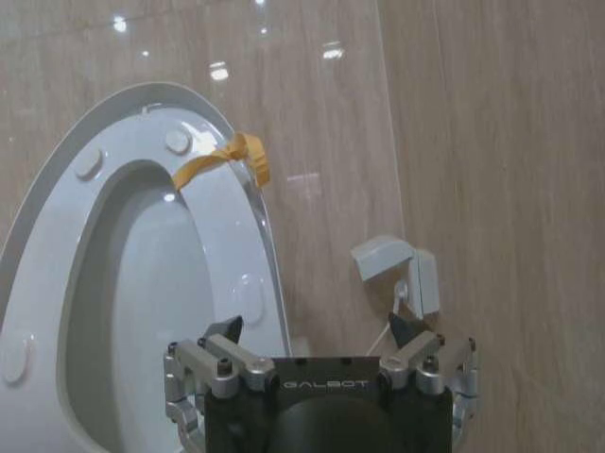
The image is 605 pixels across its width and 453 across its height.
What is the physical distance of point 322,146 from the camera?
2.351ft

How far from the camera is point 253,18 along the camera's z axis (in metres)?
0.712

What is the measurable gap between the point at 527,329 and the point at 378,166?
41.0 centimetres

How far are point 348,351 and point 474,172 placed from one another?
406 mm

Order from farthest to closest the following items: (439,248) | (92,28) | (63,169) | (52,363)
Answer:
(92,28), (439,248), (63,169), (52,363)

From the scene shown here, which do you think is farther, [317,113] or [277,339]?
[317,113]

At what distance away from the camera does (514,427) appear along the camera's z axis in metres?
0.410

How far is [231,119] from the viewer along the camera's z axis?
0.717m

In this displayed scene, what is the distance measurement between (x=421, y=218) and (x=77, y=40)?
2.706 ft

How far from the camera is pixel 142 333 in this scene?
1.472 ft

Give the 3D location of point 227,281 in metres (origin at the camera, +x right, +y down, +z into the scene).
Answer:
(-0.099, 0.048, 0.391)

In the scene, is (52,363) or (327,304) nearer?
(52,363)

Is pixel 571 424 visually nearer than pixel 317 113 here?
Yes

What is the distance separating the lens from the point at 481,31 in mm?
399

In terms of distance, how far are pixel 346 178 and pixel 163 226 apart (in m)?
0.409

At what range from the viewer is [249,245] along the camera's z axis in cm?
39.8

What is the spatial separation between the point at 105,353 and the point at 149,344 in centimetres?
6.1

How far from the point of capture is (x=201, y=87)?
0.714 m

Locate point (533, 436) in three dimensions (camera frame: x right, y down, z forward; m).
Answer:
(0.282, 0.191, 0.375)

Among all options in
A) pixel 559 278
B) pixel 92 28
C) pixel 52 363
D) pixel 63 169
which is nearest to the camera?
pixel 559 278

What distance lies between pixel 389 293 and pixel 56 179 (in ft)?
2.089

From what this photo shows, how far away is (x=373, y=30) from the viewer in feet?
2.367

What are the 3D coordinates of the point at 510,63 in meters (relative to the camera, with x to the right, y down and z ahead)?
(0.240, -0.146, 0.355)
